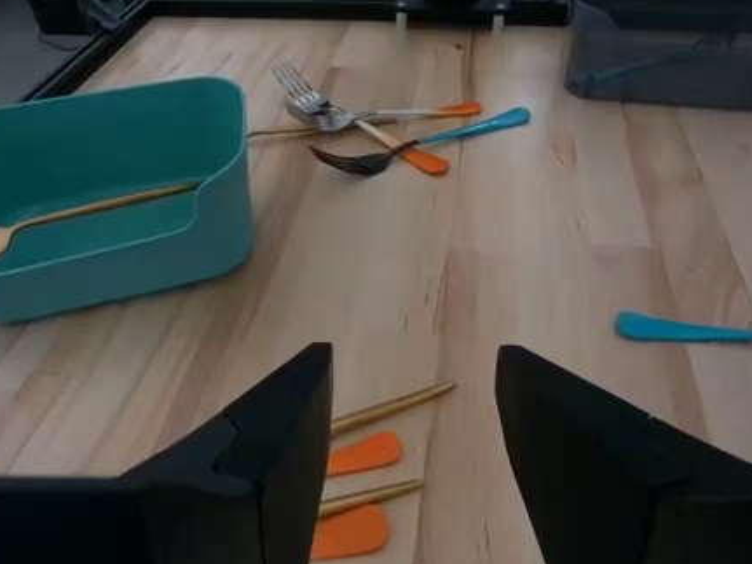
Measure how far the gold fork near <39, 220> is from the gripper's fingertips.

0.32 m.

